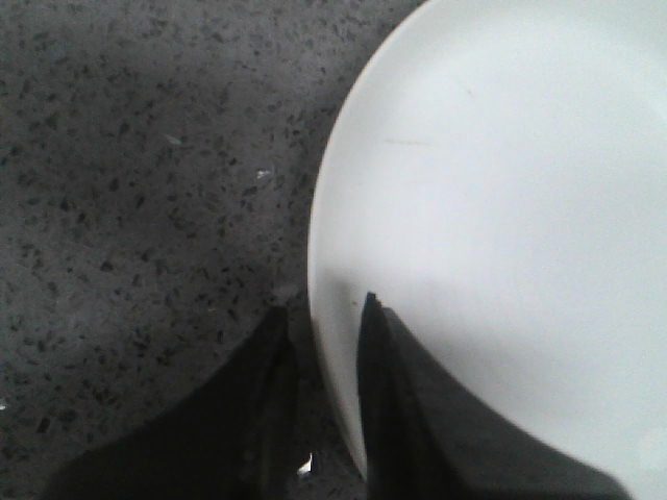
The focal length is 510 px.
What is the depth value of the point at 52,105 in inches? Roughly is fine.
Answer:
5 inches.
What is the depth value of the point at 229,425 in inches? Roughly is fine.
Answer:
3 inches.
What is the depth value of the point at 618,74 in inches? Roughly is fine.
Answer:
7 inches.
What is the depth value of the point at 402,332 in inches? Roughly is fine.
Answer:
4 inches.
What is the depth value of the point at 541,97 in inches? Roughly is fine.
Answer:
7 inches.
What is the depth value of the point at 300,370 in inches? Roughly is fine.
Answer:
5 inches.
